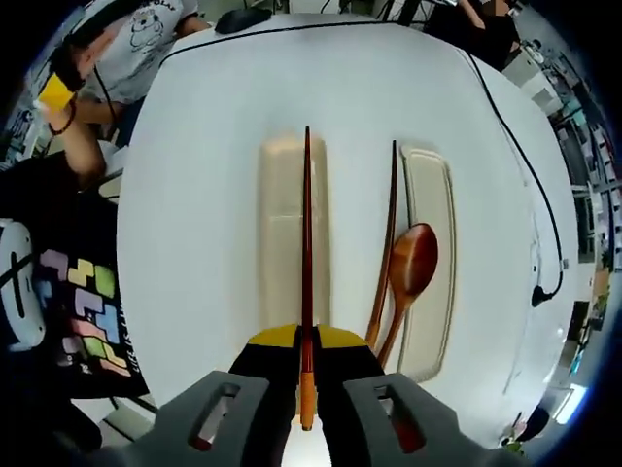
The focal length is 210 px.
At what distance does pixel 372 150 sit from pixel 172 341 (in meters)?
0.271

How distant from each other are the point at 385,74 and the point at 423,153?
0.395 ft

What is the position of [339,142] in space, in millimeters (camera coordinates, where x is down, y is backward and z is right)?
(-82, -174, 29)

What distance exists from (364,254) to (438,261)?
7.8cm

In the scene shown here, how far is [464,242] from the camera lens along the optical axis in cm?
16.9

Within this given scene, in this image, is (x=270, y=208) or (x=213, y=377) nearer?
(x=213, y=377)

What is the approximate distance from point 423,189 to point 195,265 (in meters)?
0.221

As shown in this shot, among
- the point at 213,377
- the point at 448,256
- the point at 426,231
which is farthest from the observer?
the point at 448,256

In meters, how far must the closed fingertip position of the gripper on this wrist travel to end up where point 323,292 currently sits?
0.033

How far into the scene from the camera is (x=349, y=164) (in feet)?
0.565

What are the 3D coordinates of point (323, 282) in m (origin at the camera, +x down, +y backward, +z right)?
(0.040, -0.161, 0.012)

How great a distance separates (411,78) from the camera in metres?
0.190

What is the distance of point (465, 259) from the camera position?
0.549 ft

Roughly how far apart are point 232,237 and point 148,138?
17.5 centimetres

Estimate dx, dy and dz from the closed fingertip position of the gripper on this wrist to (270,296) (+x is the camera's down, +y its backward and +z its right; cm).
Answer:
(-0.4, -3.1, -4.2)

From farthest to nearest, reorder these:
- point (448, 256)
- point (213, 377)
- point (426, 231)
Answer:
point (448, 256), point (426, 231), point (213, 377)

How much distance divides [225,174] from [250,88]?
10.9 cm

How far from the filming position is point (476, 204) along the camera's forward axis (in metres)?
0.174

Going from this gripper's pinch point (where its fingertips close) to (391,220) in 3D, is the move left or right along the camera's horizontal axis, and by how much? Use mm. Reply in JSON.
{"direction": "right", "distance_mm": 61}

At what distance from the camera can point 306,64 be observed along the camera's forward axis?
18.5 cm

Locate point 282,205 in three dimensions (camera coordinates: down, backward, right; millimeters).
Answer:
(-22, -166, -21)

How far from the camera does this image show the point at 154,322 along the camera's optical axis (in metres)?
0.151

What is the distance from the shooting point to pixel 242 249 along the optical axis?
0.532 ft

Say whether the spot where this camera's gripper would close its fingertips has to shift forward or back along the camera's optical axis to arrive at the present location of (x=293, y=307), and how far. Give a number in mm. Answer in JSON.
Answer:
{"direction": "forward", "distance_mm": 31}

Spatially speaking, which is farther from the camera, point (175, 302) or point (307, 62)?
point (307, 62)

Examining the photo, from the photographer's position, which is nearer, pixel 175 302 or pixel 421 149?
pixel 175 302

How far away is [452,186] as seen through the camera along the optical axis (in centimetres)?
17.2
